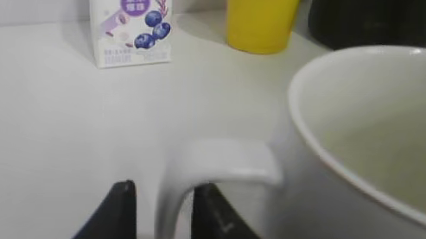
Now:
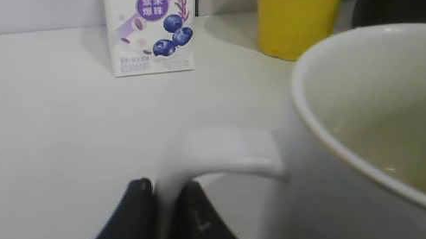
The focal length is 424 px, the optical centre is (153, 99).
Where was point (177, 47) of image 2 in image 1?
[157, 41]
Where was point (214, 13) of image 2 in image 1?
[186, 10]
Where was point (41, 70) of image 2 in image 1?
[27, 61]
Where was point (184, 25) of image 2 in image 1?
[163, 20]
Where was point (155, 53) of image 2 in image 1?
[137, 46]
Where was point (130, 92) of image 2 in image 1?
[115, 82]
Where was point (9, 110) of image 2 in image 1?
[0, 98]
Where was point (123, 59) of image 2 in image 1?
[106, 52]
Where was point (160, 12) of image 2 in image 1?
[142, 8]
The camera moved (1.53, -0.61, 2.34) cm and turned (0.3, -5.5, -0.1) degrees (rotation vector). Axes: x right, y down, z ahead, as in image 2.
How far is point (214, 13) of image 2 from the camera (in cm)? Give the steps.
Same point in image 1: (186, 10)
Lens distortion: small
Corrected for the turn = (186, 10) rotated by (-0.3, 5.5, 0.1) degrees = (227, 11)
Disparity in x = 227 - 214 = 13 px
Pixels from centre = 227 - 153 = 74 px
Depth = (focal length * move right - pixels from centre * move ahead) / disparity = (424 * 1.53 - 74 * 2.34) / 13 = (648.72 - 173.16) / 13 = 475.56 / 13 = 36.6 cm
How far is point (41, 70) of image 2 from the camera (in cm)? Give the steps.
Same point in image 1: (27, 61)
Lens distortion: small
Corrected for the turn = (27, 61) rotated by (-0.3, 5.5, 0.1) degrees = (70, 64)
Disparity in x = 70 - 41 = 29 px
Pixels from centre = 70 - 153 = -83 px
Depth = (focal length * move right - pixels from centre * move ahead) / disparity = (424 * 1.53 - (-83) * 2.34) / 29 = (648.72 - (-194.22)) / 29 = 842.94 / 29 = 29.1 cm
